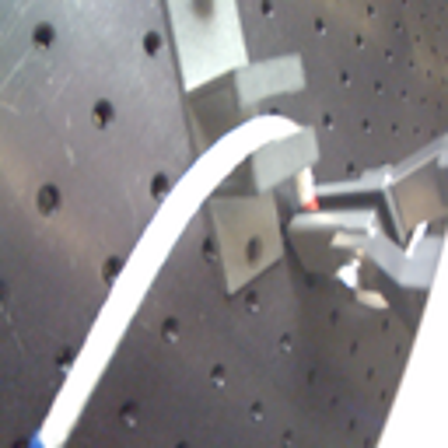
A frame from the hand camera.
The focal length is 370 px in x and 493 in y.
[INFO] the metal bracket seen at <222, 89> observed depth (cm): 9.8
